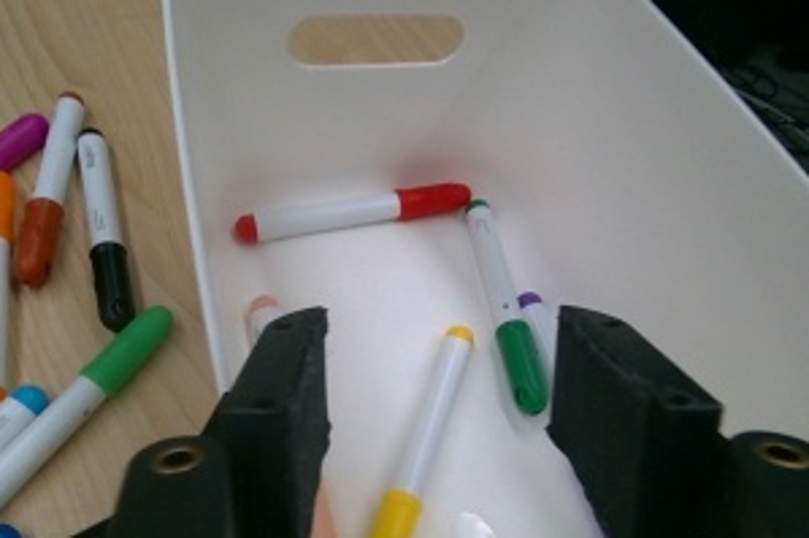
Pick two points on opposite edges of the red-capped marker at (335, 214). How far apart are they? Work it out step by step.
Real size ≈ 13.3 cm
Endpoints: (233, 230), (469, 195)
Apparent size = √((469 - 233)² + (230 - 195)²) = 239 px
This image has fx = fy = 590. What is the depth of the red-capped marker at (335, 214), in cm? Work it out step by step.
Depth = focal length · real size / apparent size = 590 · 13.3 / 239 = 32.8 cm
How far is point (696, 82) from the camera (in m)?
0.21
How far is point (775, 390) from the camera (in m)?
0.20
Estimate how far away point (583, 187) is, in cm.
27.9
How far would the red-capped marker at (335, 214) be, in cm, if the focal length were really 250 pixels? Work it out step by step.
Depth = focal length · real size / apparent size = 250 · 13.3 / 239 = 13.9 cm
